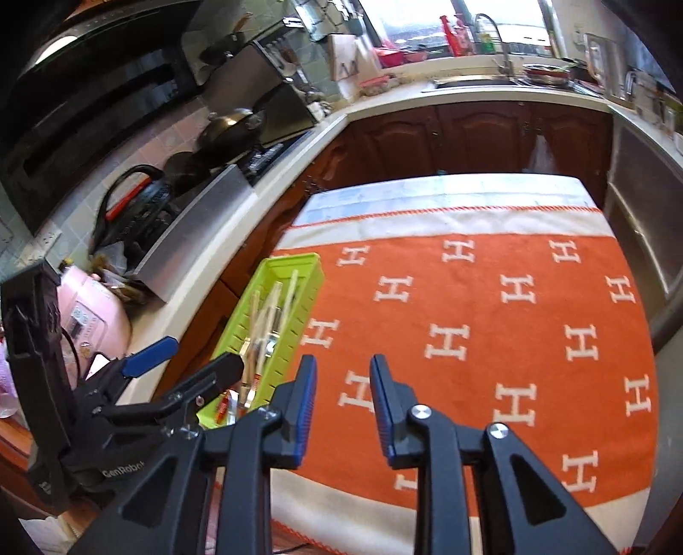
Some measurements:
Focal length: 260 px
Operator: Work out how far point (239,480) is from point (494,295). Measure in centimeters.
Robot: 33.2 centimeters.
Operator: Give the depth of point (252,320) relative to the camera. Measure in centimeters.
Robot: 39.7 centimeters.
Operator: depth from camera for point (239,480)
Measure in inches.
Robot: 2.0 inches.
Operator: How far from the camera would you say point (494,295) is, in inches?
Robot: 11.6 inches.
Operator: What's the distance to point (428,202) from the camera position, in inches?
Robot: 18.3 inches.
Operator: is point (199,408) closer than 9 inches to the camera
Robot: Yes.
